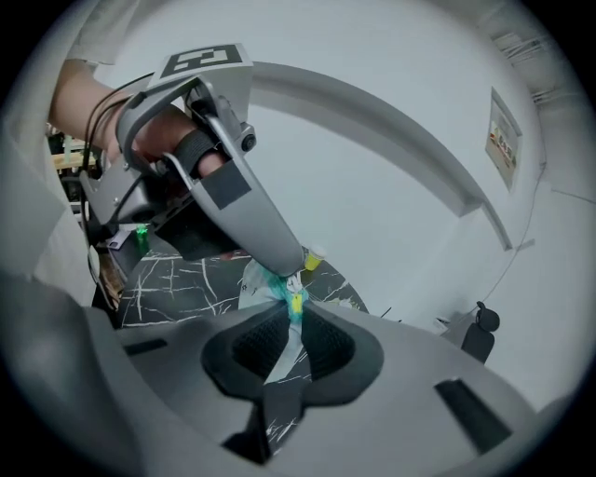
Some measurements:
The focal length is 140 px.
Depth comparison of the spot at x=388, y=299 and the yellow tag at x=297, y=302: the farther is the spot at x=388, y=299.
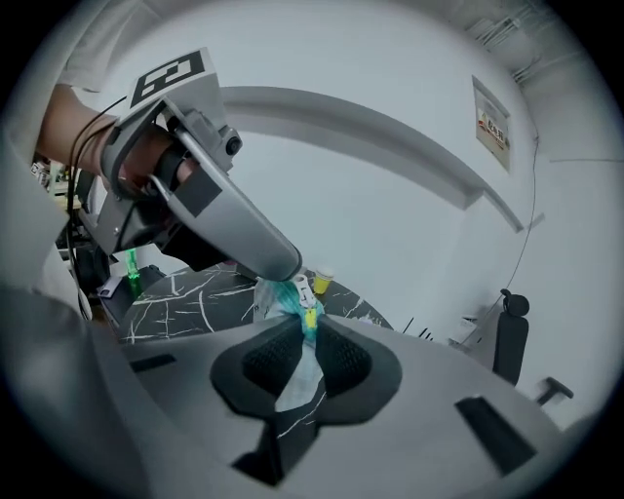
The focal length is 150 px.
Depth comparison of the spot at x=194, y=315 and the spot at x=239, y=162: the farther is the spot at x=239, y=162.
